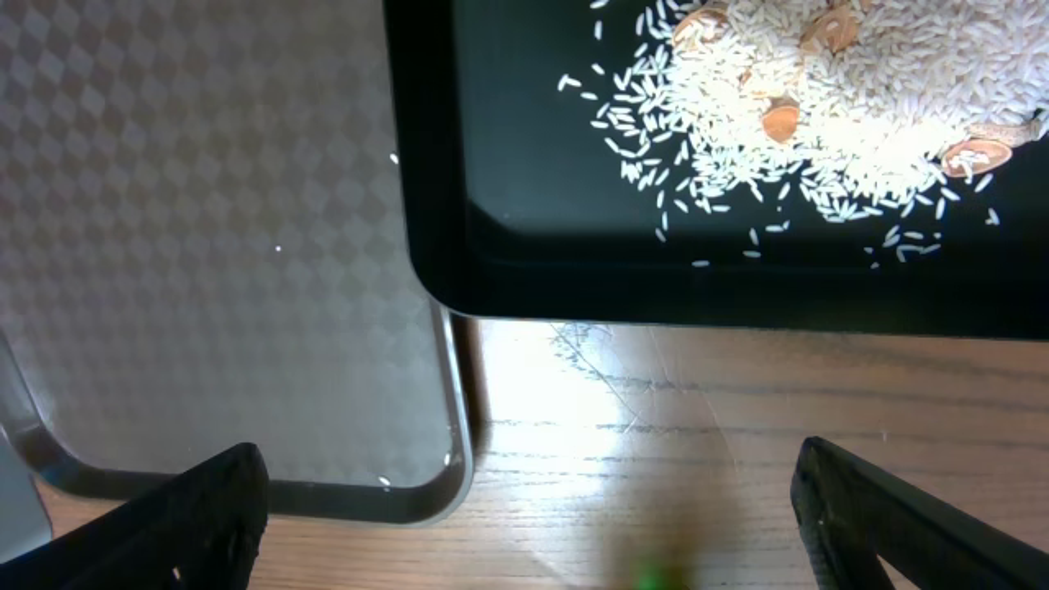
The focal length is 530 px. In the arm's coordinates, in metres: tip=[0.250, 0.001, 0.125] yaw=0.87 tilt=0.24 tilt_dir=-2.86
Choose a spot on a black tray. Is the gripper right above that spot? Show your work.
Black tray: at (533, 243)
Spot straight below the gripper: (583, 295)
Error right in the image ≈ -0.023 m
Error up in the image ≈ 0.016 m
Image right, in the arm's axes = (cos(yaw), sin(yaw)) = (cos(0.87), sin(0.87)) = (0.645, 0.764)
Image up, in the arm's axes = (-sin(yaw), cos(yaw)) = (-0.764, 0.645)
Move = error right * image right + error up * image up = -0.023 * (0.645, 0.764) + 0.016 * (-0.764, 0.645) = (-0.027, -0.007) m
Target = tip + move = (0.250, 0.001) + (-0.027, -0.007) = (0.223, -0.006) m
Length of the move = sqrt((-0.027)^2 + (-0.007)^2) = 0.028 m
Lined up (within 0.02 m)? 0.028 >= 0.02, so no
